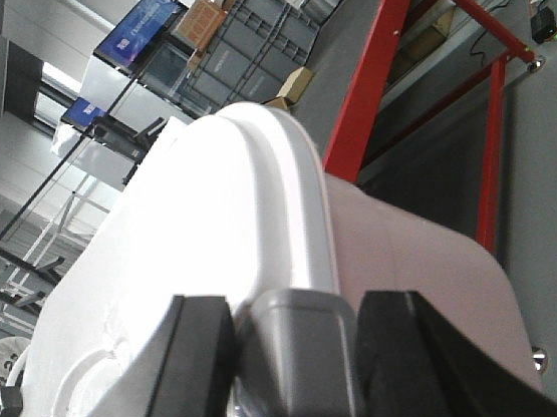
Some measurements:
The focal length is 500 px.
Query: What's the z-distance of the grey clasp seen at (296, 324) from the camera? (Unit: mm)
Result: 103
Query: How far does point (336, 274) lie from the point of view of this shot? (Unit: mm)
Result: 135
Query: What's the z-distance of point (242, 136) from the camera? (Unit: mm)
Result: 165
